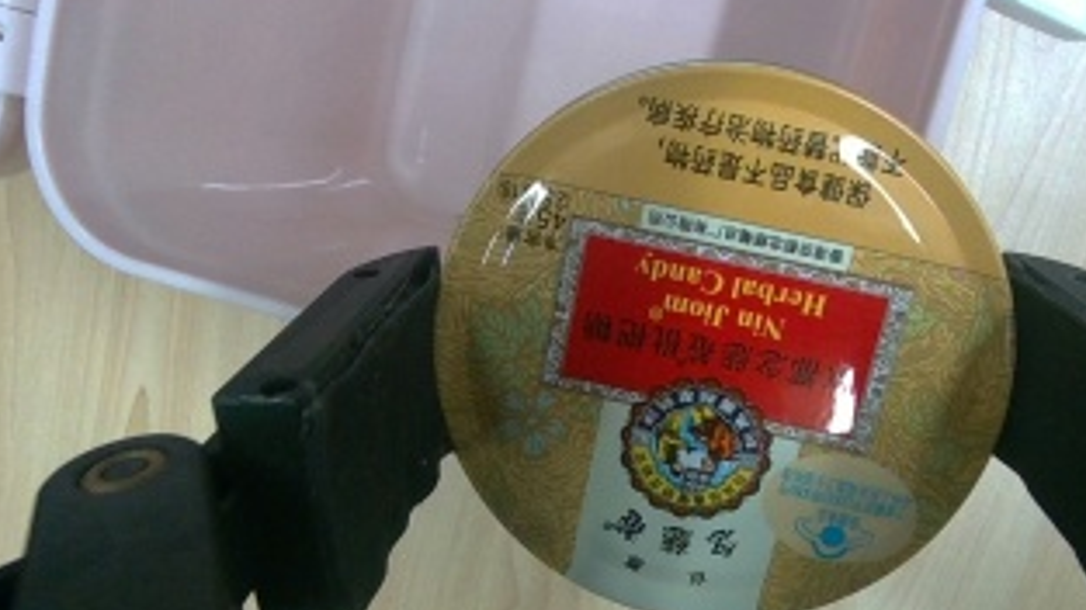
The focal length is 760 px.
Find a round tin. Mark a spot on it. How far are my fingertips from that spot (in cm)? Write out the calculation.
Where the fingertips would meet: at (709, 324), depth ≈ 11.4 cm
Round tin: at (723, 317), depth ≈ 8.6 cm
Forward = object depth - fingertip depth = 8.6 - 11.4 = -2.8 cm
Right of the fingertips ≈ -0.1 cm
Down from the fingertips ≈ -0.3 cm
Distance = √(forward² + right² + down²) = √((-2.8)² + (-0.1)² + (-0.3)²) = 2.8 cm
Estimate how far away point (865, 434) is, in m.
0.09
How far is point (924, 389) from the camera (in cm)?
8.7
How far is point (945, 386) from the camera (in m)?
0.09
